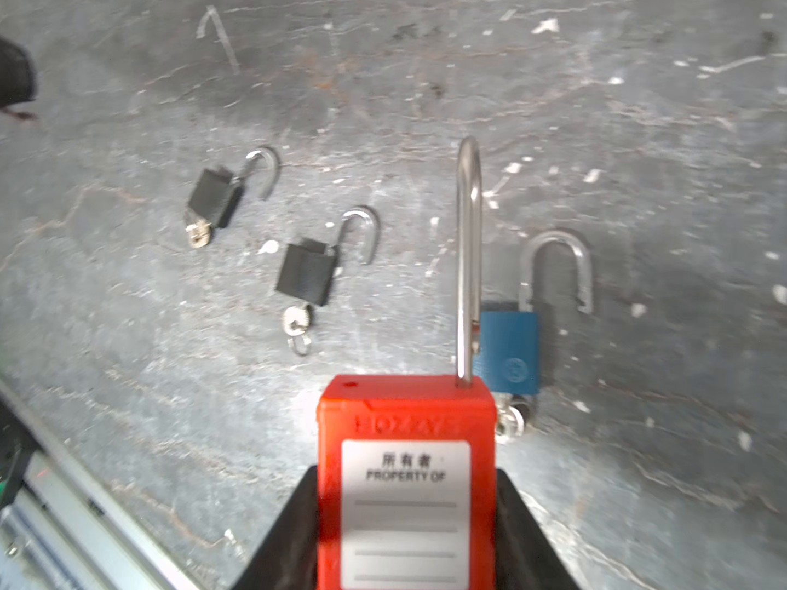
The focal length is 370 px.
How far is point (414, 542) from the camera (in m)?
0.077
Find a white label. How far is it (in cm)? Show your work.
Location: (405, 481)
Opposite edges: (341, 516), (470, 517)
Size in the image = sqrt((470 - 341)^2 + (517 - 516)^2) = 129 px
Actual size ≈ 2.7 cm
Depth = focal length * actual size / size in the image = 370 * 2.7 / 129 = 7.7 cm
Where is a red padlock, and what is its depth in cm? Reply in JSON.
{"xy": [405, 428], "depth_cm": 7.6}
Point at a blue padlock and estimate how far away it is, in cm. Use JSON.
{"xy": [507, 360], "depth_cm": 16.7}
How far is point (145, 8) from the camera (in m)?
0.314
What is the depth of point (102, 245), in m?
0.295
